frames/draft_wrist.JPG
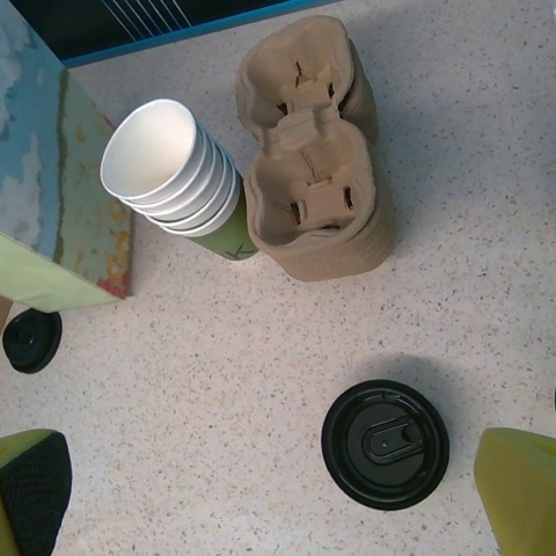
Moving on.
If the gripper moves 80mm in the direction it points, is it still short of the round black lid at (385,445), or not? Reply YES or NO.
YES

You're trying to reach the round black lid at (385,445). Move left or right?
Right

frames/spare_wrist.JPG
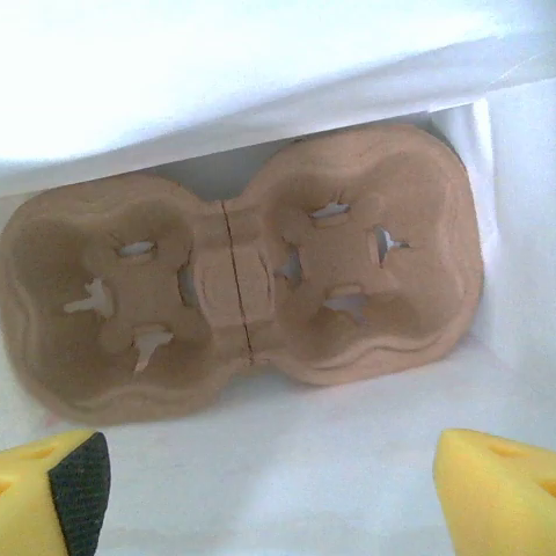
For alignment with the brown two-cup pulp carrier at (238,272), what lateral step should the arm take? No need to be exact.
Left by 12mm

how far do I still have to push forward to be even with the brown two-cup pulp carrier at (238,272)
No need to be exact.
Approx. 109mm

